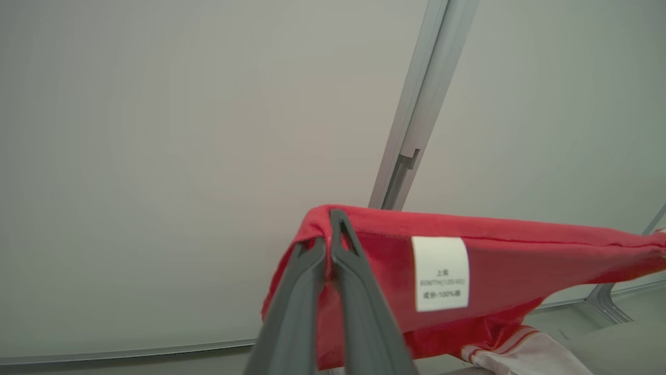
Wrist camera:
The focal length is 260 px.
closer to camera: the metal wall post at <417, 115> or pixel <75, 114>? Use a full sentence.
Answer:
Measured from the camera, the closer of the metal wall post at <417, 115> and pixel <75, 114> is pixel <75, 114>.
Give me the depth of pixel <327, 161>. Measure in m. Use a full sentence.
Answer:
The estimated depth of pixel <327, 161> from the camera is 0.38 metres.
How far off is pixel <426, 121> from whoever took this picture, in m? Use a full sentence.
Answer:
From the lens, pixel <426, 121> is about 0.40 metres away.
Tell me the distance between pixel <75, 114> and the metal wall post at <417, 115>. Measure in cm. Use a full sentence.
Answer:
Measured point to point, pixel <75, 114> and the metal wall post at <417, 115> are 44 centimetres apart.
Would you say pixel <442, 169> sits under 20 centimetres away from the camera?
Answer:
No.
